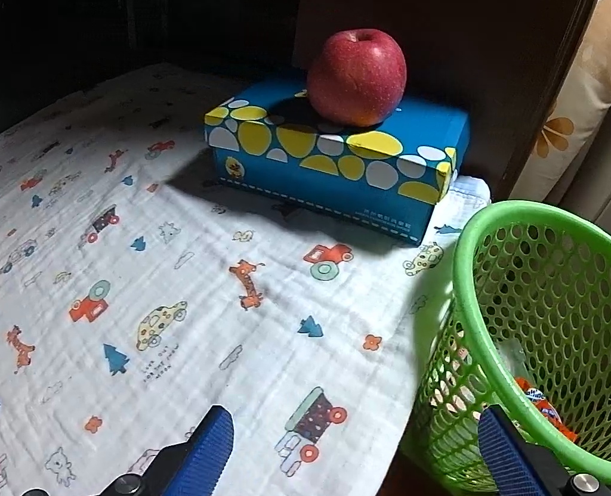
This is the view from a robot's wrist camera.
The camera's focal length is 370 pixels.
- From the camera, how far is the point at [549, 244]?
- Approximately 12.6 inches.
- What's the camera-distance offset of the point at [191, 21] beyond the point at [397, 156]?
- About 14.6 inches.
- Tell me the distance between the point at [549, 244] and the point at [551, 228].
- I'd say 0.8 inches.
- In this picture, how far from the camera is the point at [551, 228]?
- The camera is 12.2 inches from the point at [551, 228].
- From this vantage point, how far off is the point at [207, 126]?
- 12.9 inches.
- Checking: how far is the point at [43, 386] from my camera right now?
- Approximately 8.5 inches.
